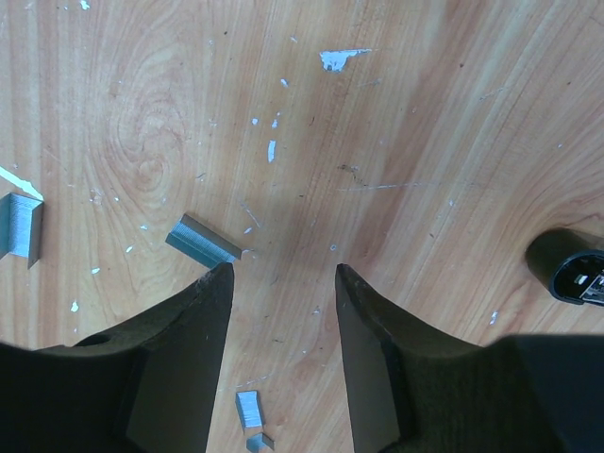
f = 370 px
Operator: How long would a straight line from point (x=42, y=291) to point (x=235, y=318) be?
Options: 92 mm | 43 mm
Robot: 92 mm
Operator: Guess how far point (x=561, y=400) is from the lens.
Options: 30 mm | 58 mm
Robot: 30 mm
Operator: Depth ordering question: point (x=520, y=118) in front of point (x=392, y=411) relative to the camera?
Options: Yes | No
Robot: No
